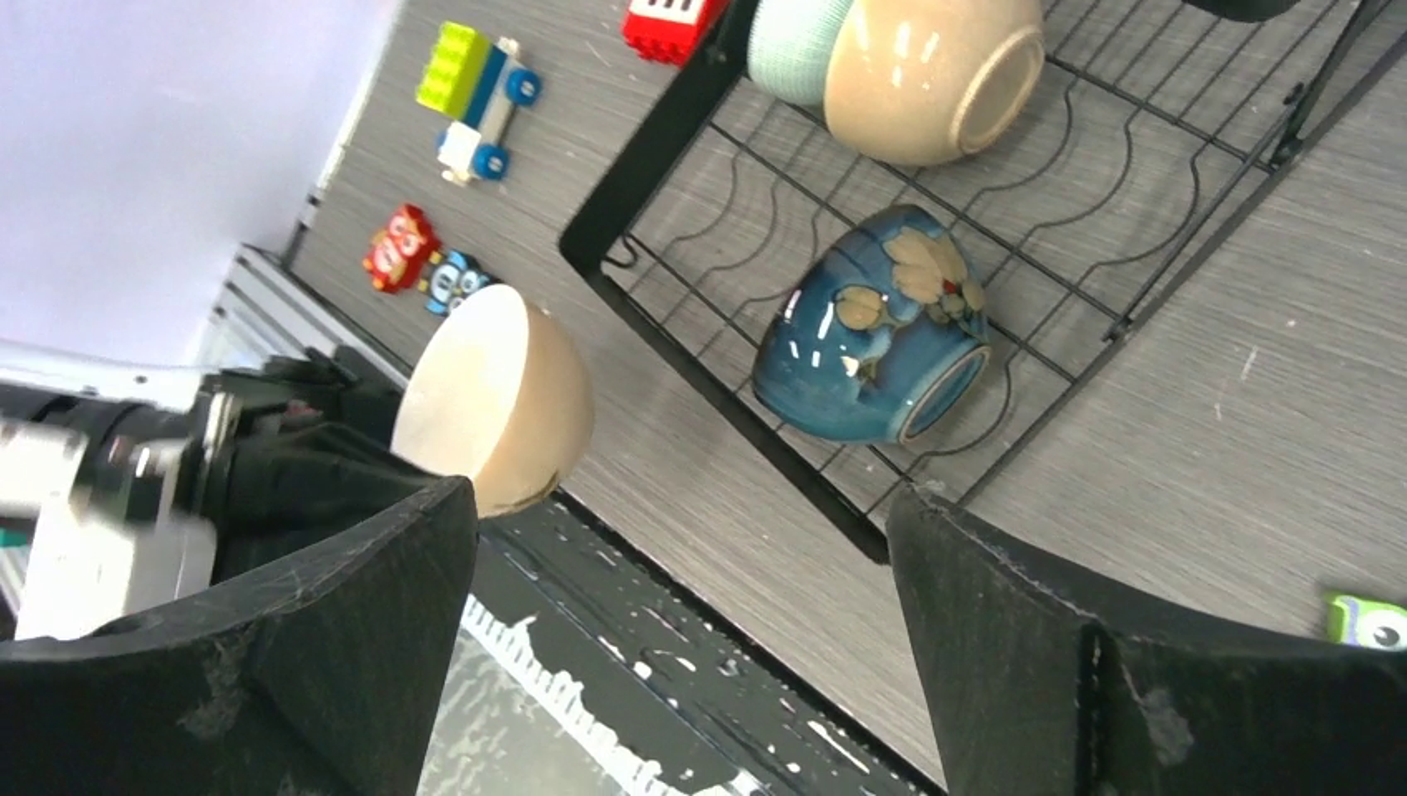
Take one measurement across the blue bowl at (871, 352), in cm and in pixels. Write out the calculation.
True size ≈ 10.5 cm
Opposite edges: (799, 427), (960, 251)
Size in the image = √((960 - 799)² + (427 - 251)²) = 239 px
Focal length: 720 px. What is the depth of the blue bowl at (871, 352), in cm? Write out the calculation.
Depth = focal length · true size / size in the image = 720 · 10.5 / 239 = 31.6 cm
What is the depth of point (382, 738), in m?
0.103
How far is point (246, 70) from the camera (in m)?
0.666
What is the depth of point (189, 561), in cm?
21.8
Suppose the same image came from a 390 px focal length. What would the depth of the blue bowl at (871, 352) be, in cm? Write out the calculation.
Depth = focal length · true size / size in the image = 390 · 10.5 / 239 = 17.1 cm
